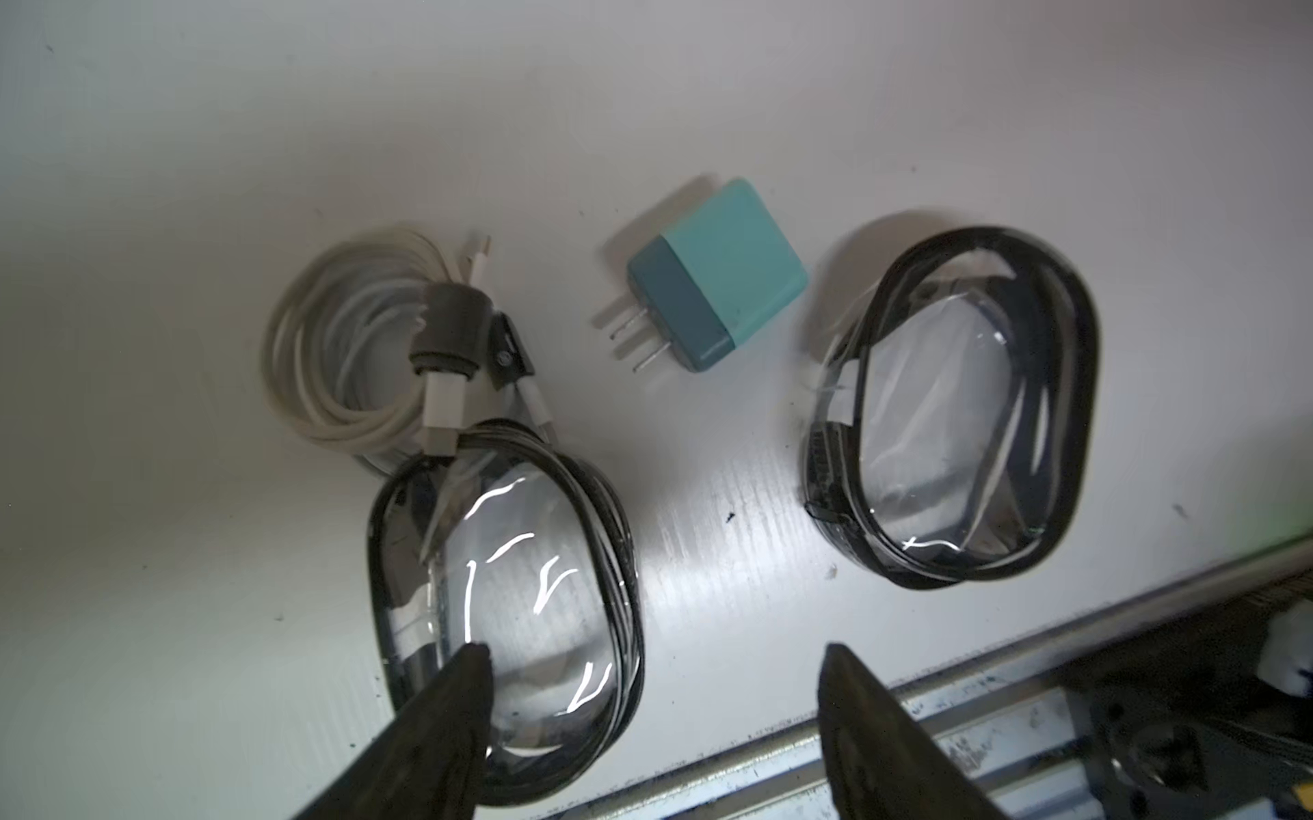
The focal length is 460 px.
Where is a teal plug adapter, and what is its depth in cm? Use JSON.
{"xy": [719, 276], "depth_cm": 13.9}
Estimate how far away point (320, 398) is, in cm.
14.6
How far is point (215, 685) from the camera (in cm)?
16.2
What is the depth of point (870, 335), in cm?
14.0
